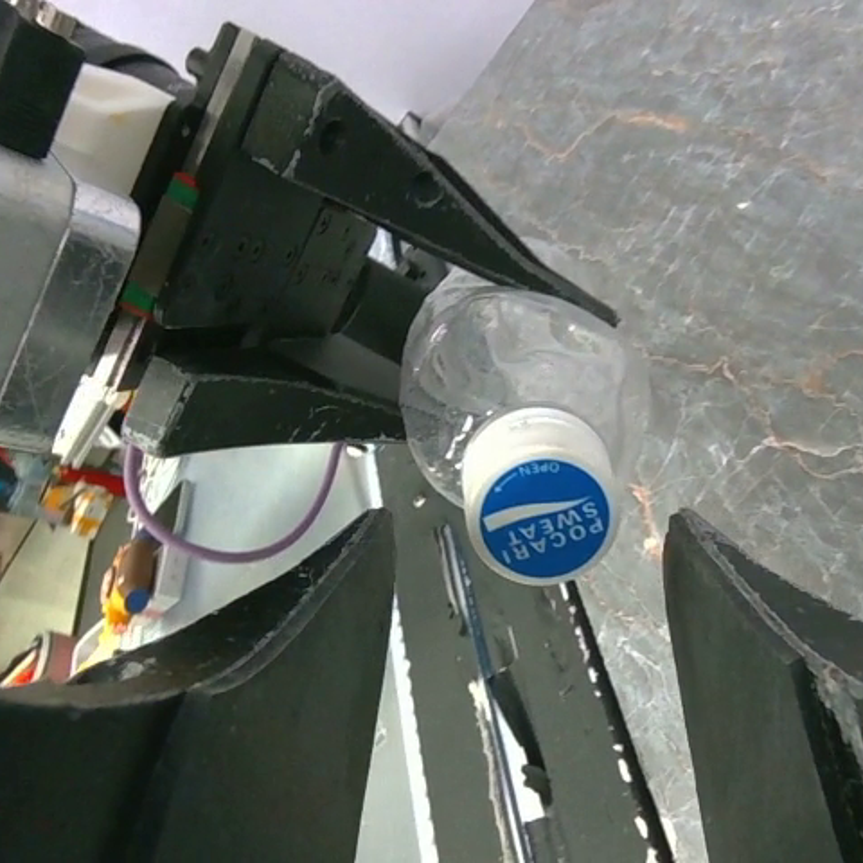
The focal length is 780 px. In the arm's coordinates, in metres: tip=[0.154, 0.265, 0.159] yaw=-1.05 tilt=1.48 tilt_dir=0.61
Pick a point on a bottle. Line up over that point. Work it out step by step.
Bottle: pixel (522, 394)
Where the gripper would land: (529, 521)
Offset right in the picture ≈ -0.004 m
Offset up in the picture ≈ 0.033 m
Picture right, in the arm's axes = (cos(yaw), sin(yaw)) = (cos(-1.05), sin(-1.05)) = (0.498, -0.867)
Picture up, in the arm's axes = (-sin(yaw), cos(yaw)) = (0.867, 0.498)
Move = offset right · picture right + offset up · picture up = -0.004 · (0.498, -0.867) + 0.033 · (0.867, 0.498) = (0.027, 0.020) m
New position = tip + move = (0.154, 0.265) + (0.027, 0.020) = (0.181, 0.285) m
Distance to move = √(0.027² + 0.020²) = 0.034 m
Lined up before the move (within 0.02 m)? 0.034 ≥ 0.02, so no
